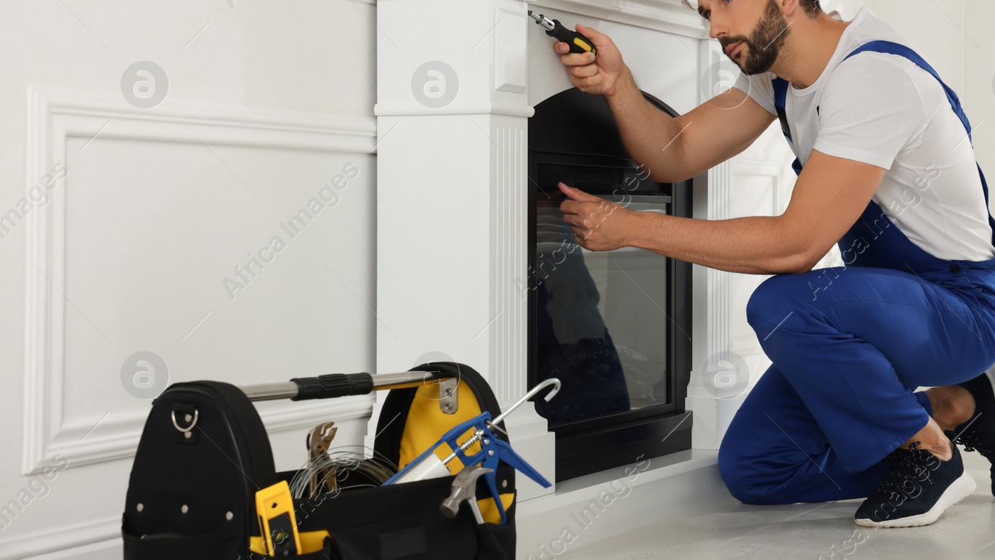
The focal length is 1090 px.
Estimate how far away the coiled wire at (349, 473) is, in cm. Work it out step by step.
Opposite edges: (290, 489), (394, 464)
Actual span ≈ 15.3 cm
Span in the image = √((394 - 290)² + (489 - 464)²) = 107 px
Depth = focal length · actual span / span in the image = 1090 · 15.3 / 107 = 155.9 cm
